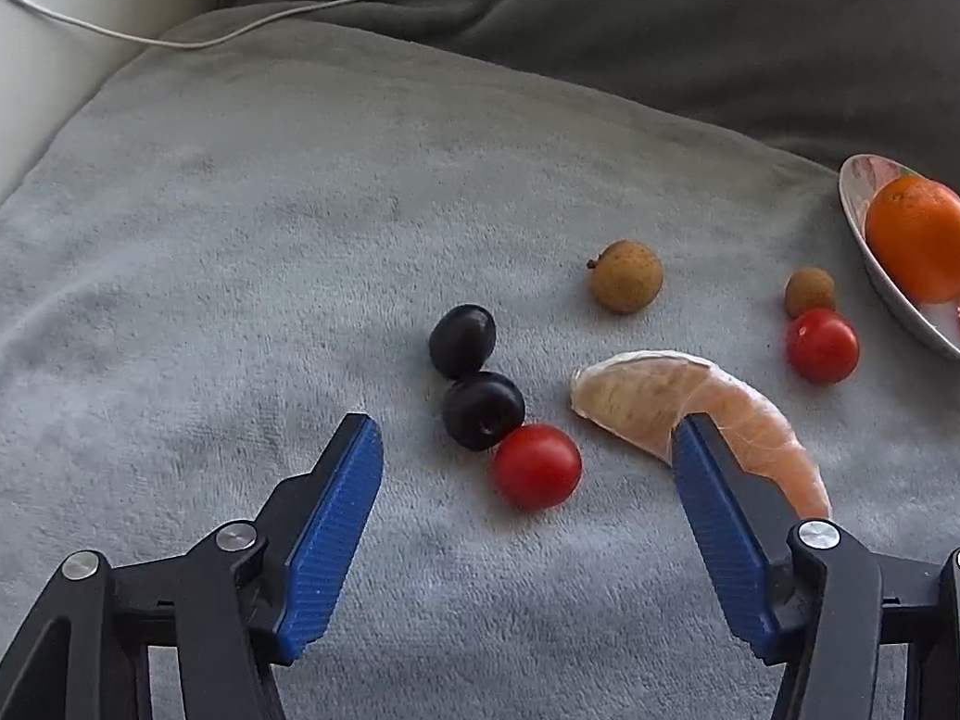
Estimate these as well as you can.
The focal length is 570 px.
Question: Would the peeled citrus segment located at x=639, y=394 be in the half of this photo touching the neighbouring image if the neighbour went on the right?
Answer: Yes

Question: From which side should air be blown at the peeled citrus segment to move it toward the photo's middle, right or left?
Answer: Right

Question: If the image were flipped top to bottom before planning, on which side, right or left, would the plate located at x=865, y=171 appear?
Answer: Right

